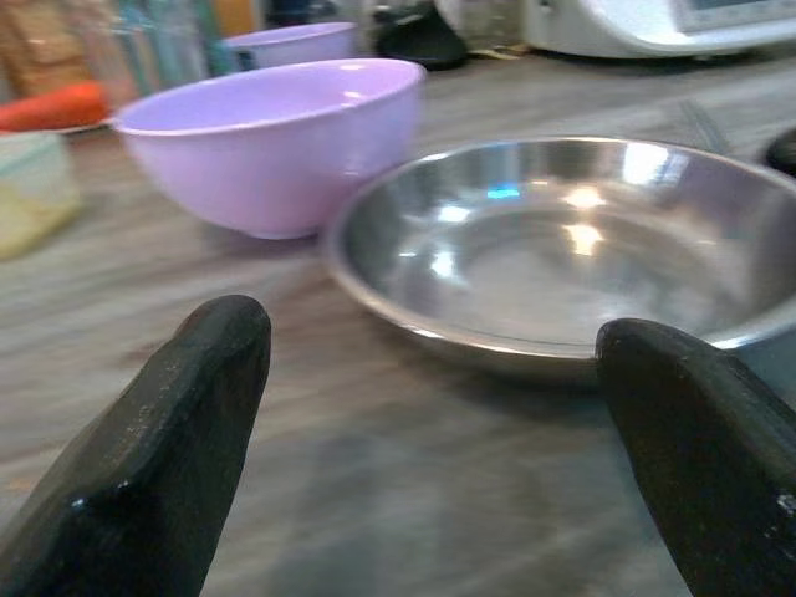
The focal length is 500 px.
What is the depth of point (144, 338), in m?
0.18
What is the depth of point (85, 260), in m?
0.24
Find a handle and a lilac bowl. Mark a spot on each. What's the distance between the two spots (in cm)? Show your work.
Handle: pixel (126, 516), depth ~ 5.4 cm
Lilac bowl: pixel (261, 152), depth ~ 18.0 cm
Difference in the image plane ~ 8.0 cm
Depth difference = 18.0 - 5.4 = 12.6 cm
Total distance = sqrt(difference in the image plane**2 + depth difference**2) = sqrt(8.0**2 + 12.6**2) = 14.9 cm
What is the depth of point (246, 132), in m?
0.17
